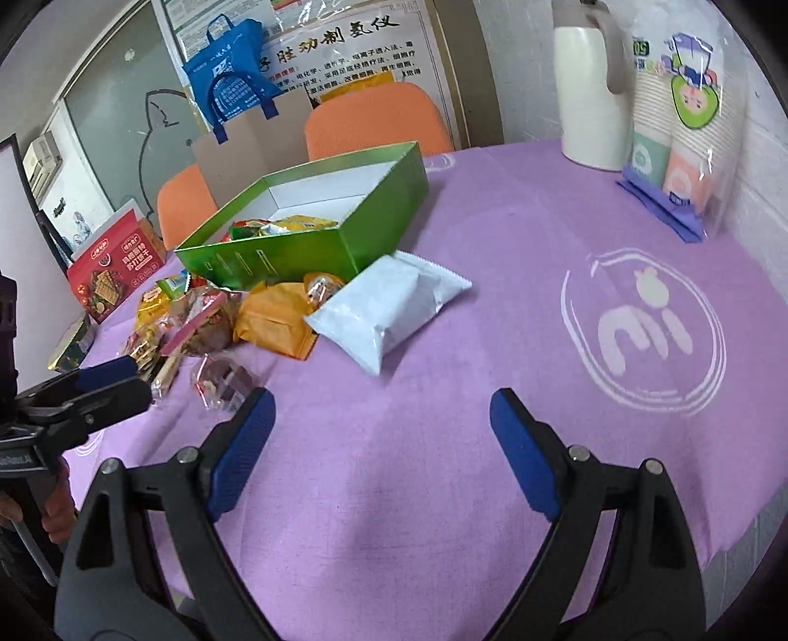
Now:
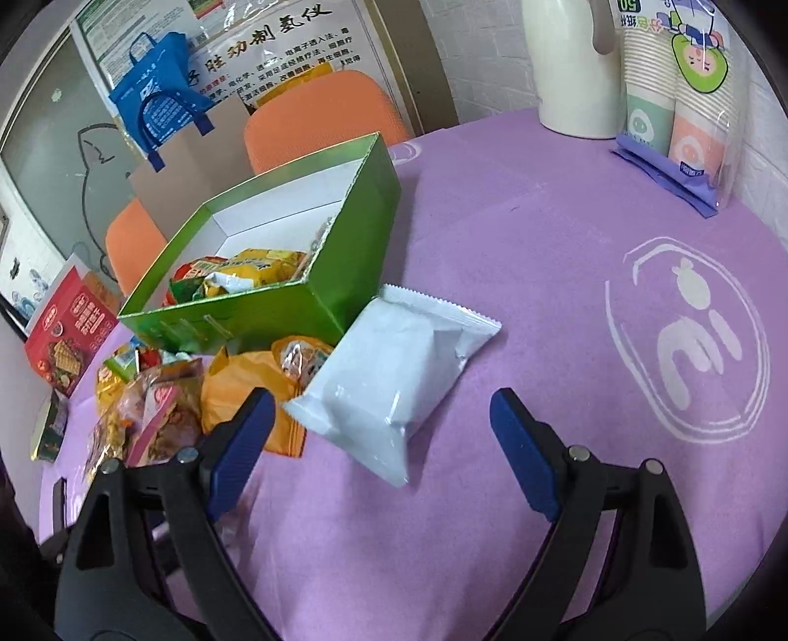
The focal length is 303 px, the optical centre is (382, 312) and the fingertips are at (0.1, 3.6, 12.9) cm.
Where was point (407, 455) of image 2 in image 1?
[382, 354]
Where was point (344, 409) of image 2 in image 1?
[345, 319]
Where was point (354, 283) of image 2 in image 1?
[373, 245]
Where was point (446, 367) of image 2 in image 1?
[424, 303]
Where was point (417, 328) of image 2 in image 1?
[408, 272]
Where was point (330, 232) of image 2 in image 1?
[359, 206]
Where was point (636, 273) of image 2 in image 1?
[595, 268]
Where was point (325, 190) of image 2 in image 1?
[366, 183]
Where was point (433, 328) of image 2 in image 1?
[419, 273]
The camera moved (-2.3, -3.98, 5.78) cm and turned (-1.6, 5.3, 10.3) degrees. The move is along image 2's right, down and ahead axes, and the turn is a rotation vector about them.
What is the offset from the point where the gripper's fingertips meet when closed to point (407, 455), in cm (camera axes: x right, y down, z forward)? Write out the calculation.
In image 1: (382, 354)
Lens distortion: too large to triangulate
Depth by eye: about 11.7 cm
Right of the camera: about 1.0 cm
Down from the camera: about 6.0 cm
Offset = (right, down, depth) - fingertips = (1.0, 6.0, 11.7) - (0.1, 3.6, 12.9) = (0.9, 2.4, -1.2) cm
Between the fingers? no
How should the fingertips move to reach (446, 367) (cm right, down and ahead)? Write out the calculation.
In image 1: (424, 303)
Lens distortion: small
Corrected for the turn = (424, 303) rotated by (1.6, -5.3, -10.3) degrees = (393, 290)
Parallax in y = 290 - 367 = -77 px
Pixels from centre = 290 - 312 = -22 px
Depth = (focal length * move down - pixels from centre * move ahead) / parallax = (303 * (-3.98) - (-22) * 5.78) / (-77) = (-1205.94 - (-127.16)) / (-77) = -1078.78 / (-77) = 14.0 cm
Right of the camera = (x - centre x) * depth / focal length = (446 - 382) * 14.0 / 303 = 3.0 cm
Down from the camera = (y - centre y) * depth / focal length = (367 - 312) * 14.0 / 303 = 2.5 cm
Offset = (right, down, depth) - fingertips = (3.0, 2.5, 14.0) - (0.1, 3.6, 12.9) = (2.9, -1.1, 1.1) cm
Between the fingers? maybe
